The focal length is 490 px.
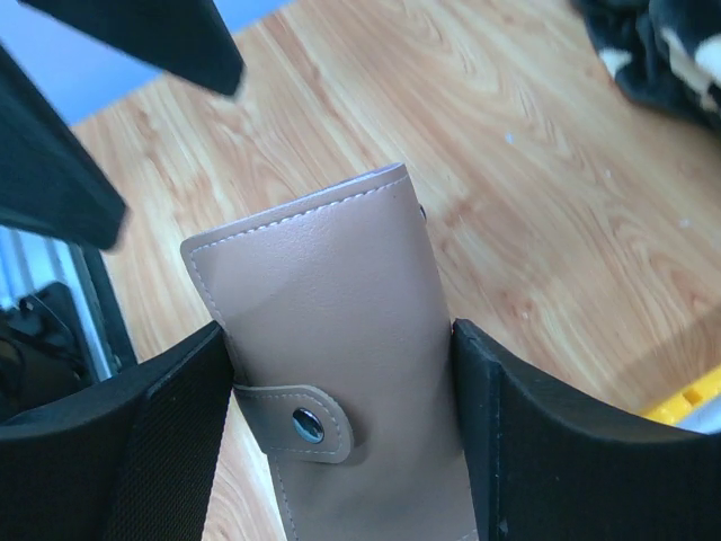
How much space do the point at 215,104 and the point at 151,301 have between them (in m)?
0.208

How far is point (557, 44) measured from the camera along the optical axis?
429 millimetres

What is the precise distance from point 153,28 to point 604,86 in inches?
14.73

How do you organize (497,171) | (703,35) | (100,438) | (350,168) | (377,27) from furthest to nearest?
1. (377,27)
2. (350,168)
3. (497,171)
4. (703,35)
5. (100,438)

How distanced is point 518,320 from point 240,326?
26.4 cm

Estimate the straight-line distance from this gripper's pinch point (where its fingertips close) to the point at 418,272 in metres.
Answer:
0.038

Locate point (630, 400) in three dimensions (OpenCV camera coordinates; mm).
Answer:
(174, 84, 309)

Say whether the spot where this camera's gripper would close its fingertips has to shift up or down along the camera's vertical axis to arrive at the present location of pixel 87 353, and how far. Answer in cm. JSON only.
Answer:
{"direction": "down", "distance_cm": 4.9}

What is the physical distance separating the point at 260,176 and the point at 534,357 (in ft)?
0.902

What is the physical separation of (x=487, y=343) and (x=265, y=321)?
2.18 inches

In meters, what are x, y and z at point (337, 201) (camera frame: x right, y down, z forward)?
(-0.005, -0.016, 0.113)

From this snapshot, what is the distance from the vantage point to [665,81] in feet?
1.148

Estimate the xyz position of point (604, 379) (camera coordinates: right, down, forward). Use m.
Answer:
(0.161, 0.072, 0.317)

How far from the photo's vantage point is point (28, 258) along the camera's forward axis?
17.74 inches

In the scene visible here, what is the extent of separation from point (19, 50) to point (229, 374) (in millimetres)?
494

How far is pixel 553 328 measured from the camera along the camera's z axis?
1.102 ft

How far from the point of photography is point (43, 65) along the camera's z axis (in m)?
0.481

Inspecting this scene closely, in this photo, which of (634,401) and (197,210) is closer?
(634,401)

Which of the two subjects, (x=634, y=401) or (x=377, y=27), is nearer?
(x=634, y=401)

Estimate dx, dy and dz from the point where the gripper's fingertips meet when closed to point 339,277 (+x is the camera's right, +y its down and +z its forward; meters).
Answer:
(0.000, -0.017, -0.036)

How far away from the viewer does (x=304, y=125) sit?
44.9 centimetres

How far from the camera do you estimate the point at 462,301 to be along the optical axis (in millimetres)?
356

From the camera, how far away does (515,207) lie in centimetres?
37.7

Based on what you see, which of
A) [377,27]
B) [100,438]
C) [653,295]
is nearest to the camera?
[100,438]

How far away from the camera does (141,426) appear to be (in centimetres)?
8.8

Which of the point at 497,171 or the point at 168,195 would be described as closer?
the point at 497,171

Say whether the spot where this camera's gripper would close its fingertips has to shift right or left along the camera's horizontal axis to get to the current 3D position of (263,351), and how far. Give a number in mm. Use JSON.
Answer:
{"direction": "left", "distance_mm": 19}
